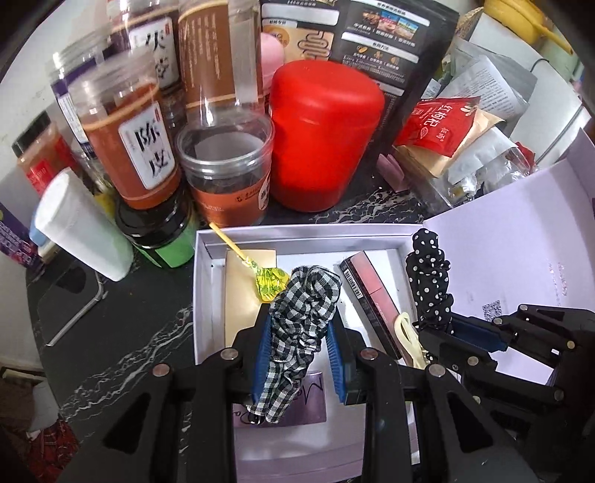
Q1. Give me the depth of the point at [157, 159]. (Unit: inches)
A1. Roughly 5.0in

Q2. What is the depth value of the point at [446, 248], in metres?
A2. Roughly 0.188m

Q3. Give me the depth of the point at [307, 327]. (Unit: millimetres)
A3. Roughly 102mm

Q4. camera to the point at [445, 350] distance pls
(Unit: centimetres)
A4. Roughly 10.9cm

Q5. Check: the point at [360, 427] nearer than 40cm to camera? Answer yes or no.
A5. Yes

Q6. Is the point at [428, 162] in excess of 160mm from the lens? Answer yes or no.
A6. Yes

